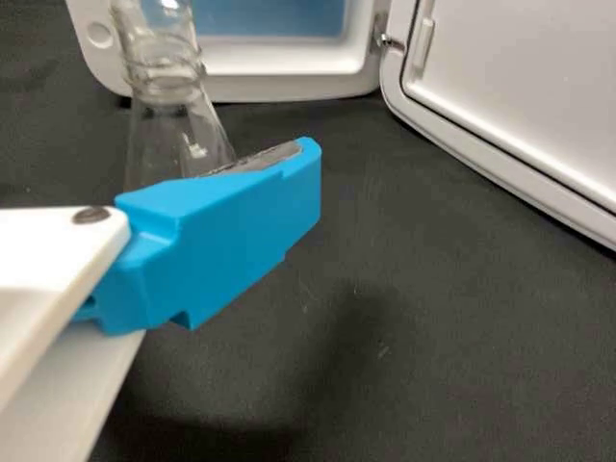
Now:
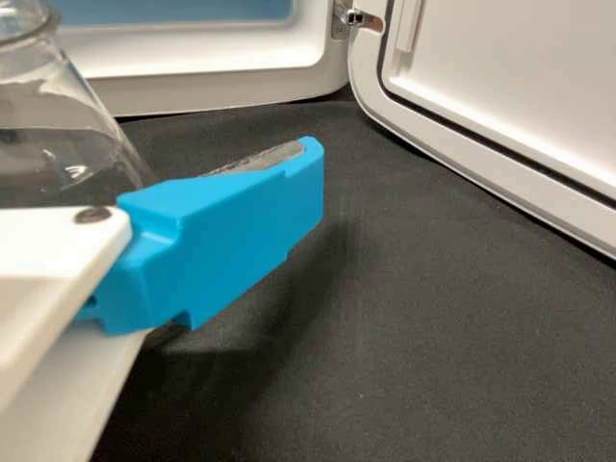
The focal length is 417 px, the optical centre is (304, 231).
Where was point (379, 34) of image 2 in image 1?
[402, 54]
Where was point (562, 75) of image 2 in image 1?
[515, 89]
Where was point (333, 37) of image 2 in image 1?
[371, 53]
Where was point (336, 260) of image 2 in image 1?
[361, 200]
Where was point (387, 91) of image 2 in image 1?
[406, 95]
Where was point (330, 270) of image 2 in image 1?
[356, 206]
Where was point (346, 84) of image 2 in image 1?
[379, 87]
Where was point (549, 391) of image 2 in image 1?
[481, 276]
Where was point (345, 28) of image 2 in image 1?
[379, 48]
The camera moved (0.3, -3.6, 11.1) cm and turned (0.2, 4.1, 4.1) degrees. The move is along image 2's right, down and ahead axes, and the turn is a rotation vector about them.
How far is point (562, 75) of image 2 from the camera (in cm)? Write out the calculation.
Match in image 1: (515, 89)
Lens distortion: small
With the camera's turn undone = (515, 89) rotated by (-0.2, -4.1, -4.1) degrees = (468, 82)
Shift in x = 468 - 562 = -94 px
Pixels from centre = 468 - 304 = 164 px
Depth = (focal length × move right - pixels from centre × move ahead) / shift = (417 × 0.3 - 164 × 11.1) / (-94) = (125.1 - 1820.4) / (-94) = -1695.3 / (-94) = 18.0 cm
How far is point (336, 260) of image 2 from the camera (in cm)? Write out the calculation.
Match in image 1: (361, 200)
Lens distortion: small
With the camera's turn undone = (361, 200) rotated by (-0.2, -4.1, -4.1) degrees = (329, 199)
Shift in y = 199 - 260 = -61 px
Pixels from centre = 199 - 231 = -32 px
Depth = (focal length × move down - pixels from centre × move ahead) / shift = (417 × (-3.6) - (-32) × 11.1) / (-61) = (-1501.2 - (-355.2)) / (-61) = -1146 / (-61) = 18.8 cm
